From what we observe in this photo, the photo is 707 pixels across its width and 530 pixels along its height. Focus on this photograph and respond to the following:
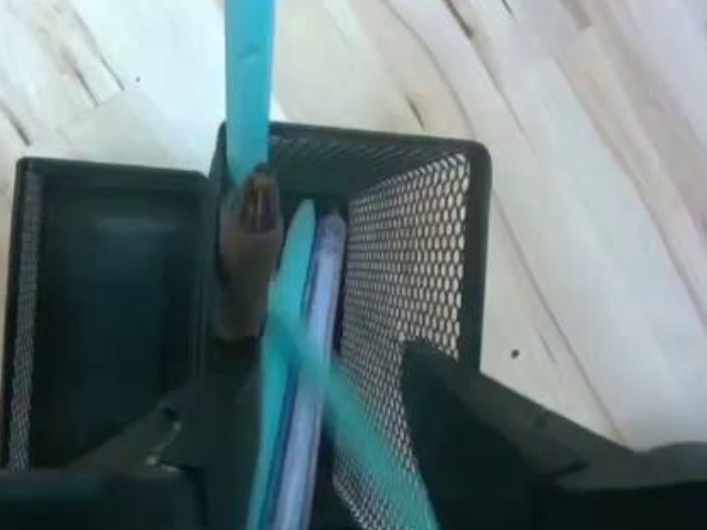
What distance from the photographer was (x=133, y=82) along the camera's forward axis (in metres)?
0.185

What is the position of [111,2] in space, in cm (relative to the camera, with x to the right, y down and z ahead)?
(-8.4, -9.1, 18.1)

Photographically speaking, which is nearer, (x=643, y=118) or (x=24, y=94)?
(x=24, y=94)

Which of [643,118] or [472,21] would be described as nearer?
[472,21]

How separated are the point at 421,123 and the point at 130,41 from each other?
0.112 meters

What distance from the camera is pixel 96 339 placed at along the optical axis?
0.180m

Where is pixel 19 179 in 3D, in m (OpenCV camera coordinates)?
(-0.109, -0.028, 0.166)

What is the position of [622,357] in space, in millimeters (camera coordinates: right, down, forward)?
(114, 39, 252)

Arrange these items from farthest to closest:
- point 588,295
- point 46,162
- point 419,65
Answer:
point 588,295 → point 419,65 → point 46,162

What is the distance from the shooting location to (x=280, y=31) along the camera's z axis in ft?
0.657

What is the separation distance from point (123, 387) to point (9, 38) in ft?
0.411

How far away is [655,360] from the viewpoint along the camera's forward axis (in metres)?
0.257

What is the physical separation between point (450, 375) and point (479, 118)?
16.0 cm

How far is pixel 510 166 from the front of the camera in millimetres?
232

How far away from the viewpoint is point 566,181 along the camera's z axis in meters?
0.240

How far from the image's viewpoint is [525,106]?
233 millimetres

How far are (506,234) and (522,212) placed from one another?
0.037 ft

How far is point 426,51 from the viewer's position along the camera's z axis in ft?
0.717

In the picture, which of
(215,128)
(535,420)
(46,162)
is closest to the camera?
(535,420)

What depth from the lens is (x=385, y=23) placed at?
8.39 inches

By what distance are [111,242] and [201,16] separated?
0.087 meters

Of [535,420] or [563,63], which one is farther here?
[563,63]

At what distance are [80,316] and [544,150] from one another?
0.191 meters
